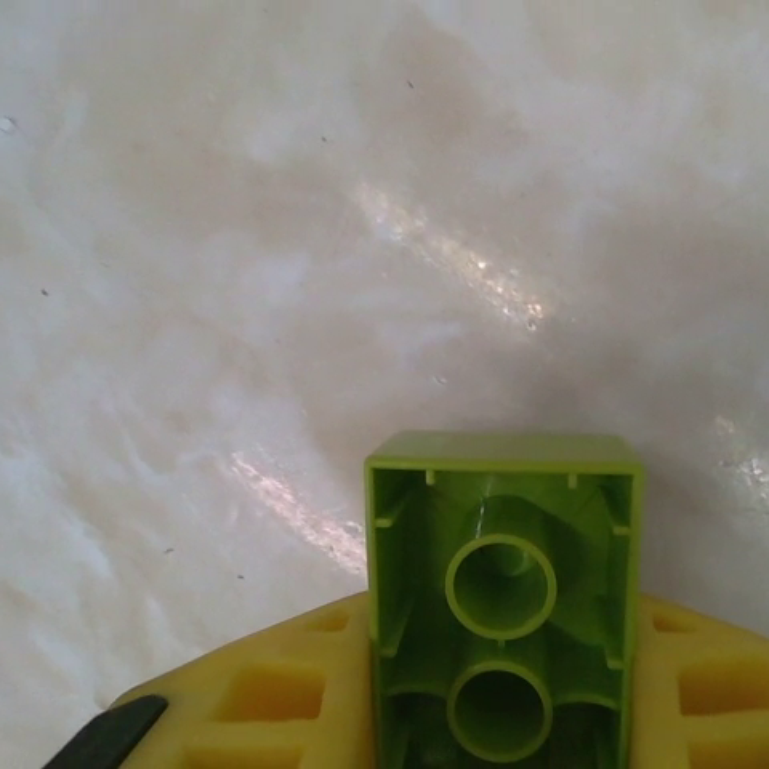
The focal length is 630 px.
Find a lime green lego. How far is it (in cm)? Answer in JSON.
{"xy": [503, 537], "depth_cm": 7.2}
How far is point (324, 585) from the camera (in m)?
0.118
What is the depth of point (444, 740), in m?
0.079
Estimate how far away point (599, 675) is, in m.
0.074
